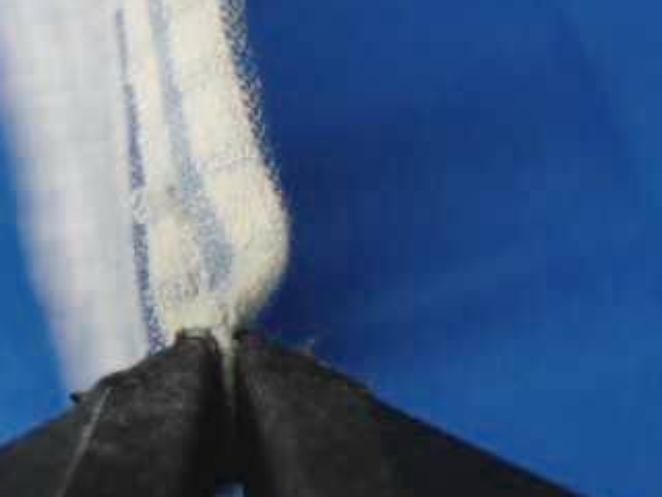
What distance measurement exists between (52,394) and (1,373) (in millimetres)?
14

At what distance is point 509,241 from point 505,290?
0.041 ft

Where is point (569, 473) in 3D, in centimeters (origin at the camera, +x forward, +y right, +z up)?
(31.3, 5.5, -5.2)

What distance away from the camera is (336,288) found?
32.5cm

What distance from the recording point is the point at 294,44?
1.130 ft

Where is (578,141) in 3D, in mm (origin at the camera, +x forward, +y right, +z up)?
(339, 60, 26)

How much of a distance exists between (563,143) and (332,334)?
75mm

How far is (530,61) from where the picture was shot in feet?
1.132

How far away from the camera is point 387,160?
1.100ft

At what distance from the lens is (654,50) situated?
347 mm

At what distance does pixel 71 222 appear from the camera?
0.325 metres

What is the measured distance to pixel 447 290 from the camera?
325 mm

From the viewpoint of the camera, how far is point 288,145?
33.6 cm

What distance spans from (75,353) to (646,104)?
153mm

